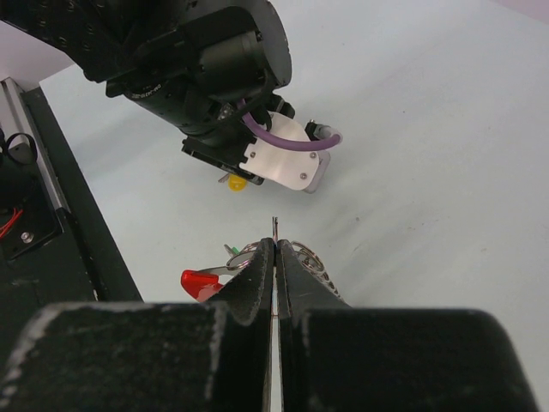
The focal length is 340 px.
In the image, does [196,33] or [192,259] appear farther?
[192,259]

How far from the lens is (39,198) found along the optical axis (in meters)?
0.450

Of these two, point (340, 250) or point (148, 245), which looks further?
point (148, 245)

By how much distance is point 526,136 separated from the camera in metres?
0.405

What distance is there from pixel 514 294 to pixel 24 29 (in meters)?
0.441

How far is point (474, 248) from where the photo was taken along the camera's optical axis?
34.7 centimetres

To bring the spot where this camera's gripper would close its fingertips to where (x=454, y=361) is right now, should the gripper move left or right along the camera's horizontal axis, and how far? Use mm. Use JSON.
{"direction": "right", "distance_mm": 18}

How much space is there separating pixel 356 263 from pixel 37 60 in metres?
0.684

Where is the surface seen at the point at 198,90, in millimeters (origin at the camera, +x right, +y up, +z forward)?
(-61, 90, 257)

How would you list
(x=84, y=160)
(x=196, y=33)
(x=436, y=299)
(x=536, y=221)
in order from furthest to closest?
(x=84, y=160) → (x=536, y=221) → (x=436, y=299) → (x=196, y=33)

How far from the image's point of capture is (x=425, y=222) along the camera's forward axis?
1.213 feet

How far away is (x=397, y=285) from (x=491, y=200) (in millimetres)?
149

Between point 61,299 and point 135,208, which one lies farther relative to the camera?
point 135,208

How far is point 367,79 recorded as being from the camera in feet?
1.627

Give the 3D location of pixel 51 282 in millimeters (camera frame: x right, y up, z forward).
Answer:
(-267, -88, 389)

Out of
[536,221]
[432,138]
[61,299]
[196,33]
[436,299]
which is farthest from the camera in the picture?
[432,138]

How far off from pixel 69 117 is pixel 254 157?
0.419m

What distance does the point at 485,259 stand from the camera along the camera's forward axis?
34.0 cm

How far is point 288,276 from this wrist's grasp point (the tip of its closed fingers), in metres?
0.052

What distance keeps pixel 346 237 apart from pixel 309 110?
206 millimetres

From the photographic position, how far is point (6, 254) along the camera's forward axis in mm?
414

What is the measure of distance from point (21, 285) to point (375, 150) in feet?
1.509

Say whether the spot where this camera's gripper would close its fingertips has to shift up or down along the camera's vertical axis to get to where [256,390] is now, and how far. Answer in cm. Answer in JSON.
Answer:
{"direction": "down", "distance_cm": 1.8}

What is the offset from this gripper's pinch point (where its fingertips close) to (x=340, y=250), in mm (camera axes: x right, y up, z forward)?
(69, -29, 219)

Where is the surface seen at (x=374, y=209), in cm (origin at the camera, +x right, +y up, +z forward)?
(11.1, -0.2, 38.7)

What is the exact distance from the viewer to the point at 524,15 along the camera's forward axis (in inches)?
20.22

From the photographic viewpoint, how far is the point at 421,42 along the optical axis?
0.520 metres
